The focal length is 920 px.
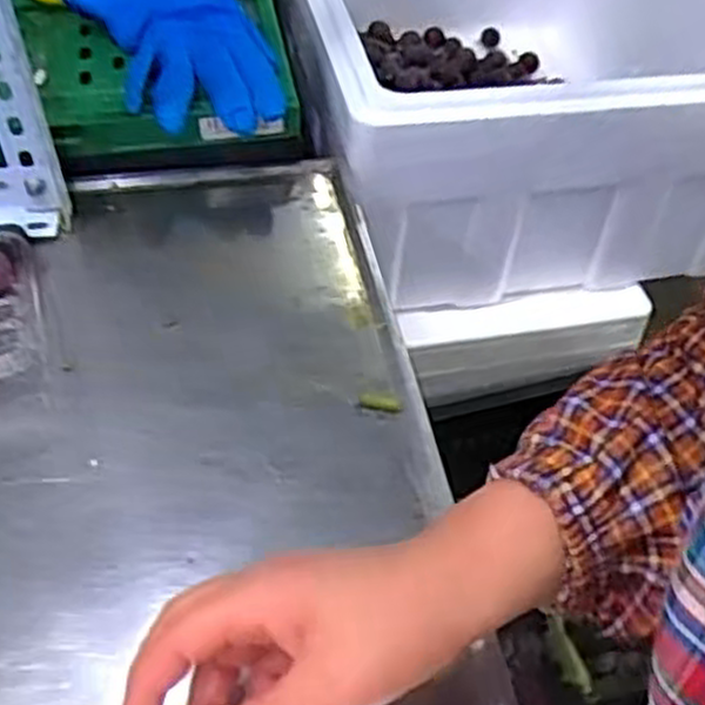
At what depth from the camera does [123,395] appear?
1.725ft

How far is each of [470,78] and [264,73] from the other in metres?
0.369

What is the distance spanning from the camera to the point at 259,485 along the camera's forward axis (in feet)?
1.607

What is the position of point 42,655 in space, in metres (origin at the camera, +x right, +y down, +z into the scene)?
(-0.143, 0.140, 0.429)

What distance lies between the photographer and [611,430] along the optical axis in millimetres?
361

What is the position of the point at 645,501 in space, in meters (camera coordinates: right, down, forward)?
(0.113, 0.057, 0.352)

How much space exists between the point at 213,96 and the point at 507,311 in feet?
1.075

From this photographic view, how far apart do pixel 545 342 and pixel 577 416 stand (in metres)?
0.434

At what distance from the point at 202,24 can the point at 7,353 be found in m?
0.263

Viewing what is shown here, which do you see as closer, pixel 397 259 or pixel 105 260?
pixel 105 260

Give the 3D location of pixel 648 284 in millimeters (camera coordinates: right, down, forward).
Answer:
(264, -60, 814)

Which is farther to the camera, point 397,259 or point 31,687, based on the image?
point 397,259

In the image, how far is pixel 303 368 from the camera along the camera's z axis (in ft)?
1.765

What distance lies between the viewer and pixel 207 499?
19.09 inches

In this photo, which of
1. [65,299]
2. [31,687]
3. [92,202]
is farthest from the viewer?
[92,202]

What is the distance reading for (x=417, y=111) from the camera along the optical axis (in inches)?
24.80

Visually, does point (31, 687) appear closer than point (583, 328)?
Yes

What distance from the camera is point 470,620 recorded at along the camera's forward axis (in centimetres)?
34.2

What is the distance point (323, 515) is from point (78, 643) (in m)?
0.132

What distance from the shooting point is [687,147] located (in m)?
0.692

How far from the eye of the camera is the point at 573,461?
361mm

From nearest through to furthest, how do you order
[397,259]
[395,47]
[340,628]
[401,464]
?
[340,628] < [401,464] < [397,259] < [395,47]

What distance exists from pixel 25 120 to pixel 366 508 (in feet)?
1.054
